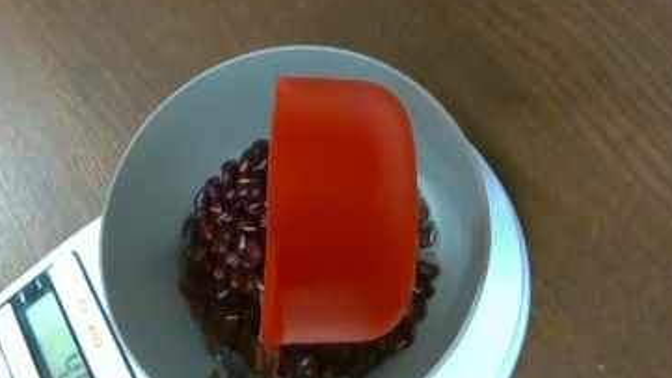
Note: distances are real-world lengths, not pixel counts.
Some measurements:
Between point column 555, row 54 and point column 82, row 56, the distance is 24 cm.
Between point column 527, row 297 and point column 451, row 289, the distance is 4 cm.
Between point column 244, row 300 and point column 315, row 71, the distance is 8 cm.
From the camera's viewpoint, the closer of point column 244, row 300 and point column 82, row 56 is point column 244, row 300.
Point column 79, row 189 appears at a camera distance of 29 cm.
